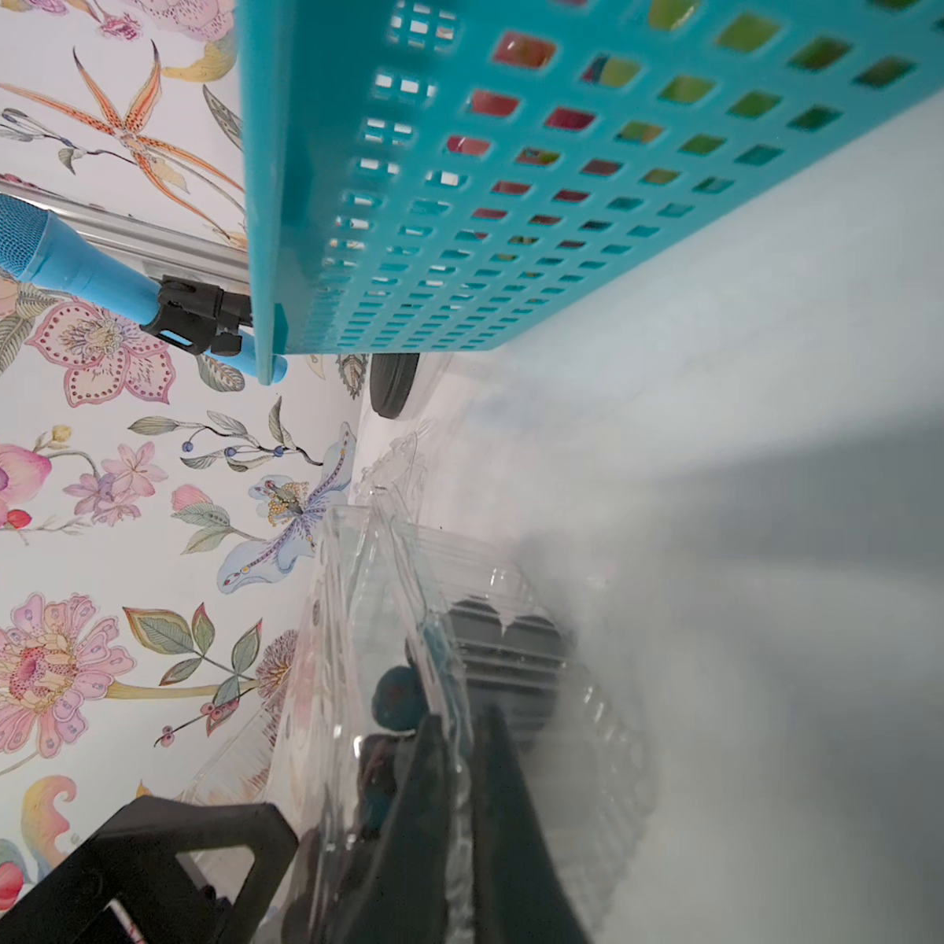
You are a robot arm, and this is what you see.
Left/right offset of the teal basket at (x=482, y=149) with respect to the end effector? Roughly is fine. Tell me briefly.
From here, 4 millimetres right.
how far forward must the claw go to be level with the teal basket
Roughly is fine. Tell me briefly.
Looks like 45 millimetres.
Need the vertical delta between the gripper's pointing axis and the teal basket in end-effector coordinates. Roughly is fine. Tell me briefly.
Jog 91 millimetres up.
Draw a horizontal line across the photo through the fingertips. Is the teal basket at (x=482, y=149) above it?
Yes.
